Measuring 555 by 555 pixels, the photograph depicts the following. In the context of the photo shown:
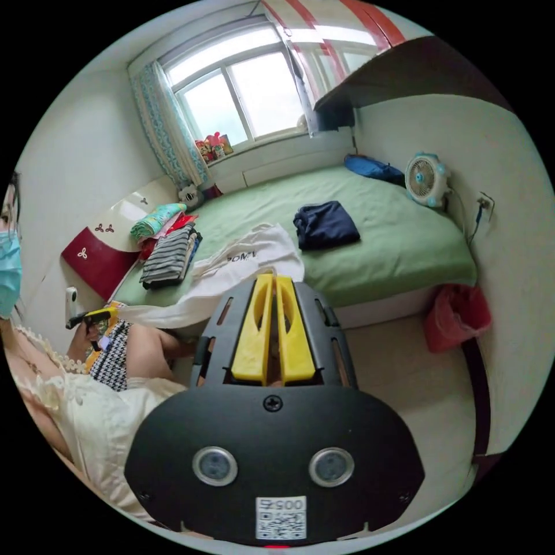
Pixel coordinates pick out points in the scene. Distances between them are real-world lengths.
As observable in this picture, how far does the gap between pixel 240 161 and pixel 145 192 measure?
1.12 meters

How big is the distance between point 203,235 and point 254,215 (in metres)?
0.37

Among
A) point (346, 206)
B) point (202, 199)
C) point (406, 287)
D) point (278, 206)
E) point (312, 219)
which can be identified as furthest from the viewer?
point (202, 199)

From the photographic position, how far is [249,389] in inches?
1.90

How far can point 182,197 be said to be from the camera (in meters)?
1.60

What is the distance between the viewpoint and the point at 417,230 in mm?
469

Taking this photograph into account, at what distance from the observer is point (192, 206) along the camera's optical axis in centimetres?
166.8

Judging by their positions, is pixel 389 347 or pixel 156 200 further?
pixel 156 200

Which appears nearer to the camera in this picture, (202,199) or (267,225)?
(267,225)

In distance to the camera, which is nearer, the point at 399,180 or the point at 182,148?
the point at 399,180

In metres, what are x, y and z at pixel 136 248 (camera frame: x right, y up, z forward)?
(-1.290, 0.282, 1.086)

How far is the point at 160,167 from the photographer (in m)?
1.43

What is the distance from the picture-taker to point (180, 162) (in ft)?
4.61

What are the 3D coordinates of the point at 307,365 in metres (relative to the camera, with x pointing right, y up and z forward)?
(0.011, -0.036, 0.063)

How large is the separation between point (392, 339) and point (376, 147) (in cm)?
150.6

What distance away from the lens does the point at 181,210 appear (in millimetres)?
1325

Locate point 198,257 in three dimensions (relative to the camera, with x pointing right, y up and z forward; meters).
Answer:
(-0.446, 0.125, 0.808)

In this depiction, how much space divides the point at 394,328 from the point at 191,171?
2.38 metres

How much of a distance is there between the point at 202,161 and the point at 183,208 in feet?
2.29

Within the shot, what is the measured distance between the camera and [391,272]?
0.43 m

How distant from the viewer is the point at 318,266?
20.22 inches

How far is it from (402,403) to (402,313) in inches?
17.76

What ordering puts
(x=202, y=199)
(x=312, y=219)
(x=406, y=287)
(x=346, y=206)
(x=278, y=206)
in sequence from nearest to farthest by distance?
(x=406, y=287) < (x=312, y=219) < (x=346, y=206) < (x=278, y=206) < (x=202, y=199)
